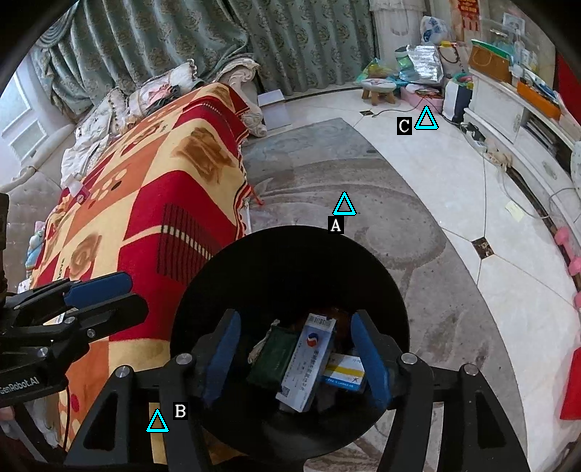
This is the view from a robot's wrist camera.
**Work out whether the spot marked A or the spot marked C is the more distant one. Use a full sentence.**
Ranking the spot marked A and the spot marked C by depth, the farther comes out as the spot marked C.

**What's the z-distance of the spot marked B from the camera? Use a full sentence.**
The distance from the camera to the spot marked B is 0.130 metres.

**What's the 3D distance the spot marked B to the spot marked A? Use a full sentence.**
A straight line from the spot marked B to the spot marked A would be 0.841 metres long.

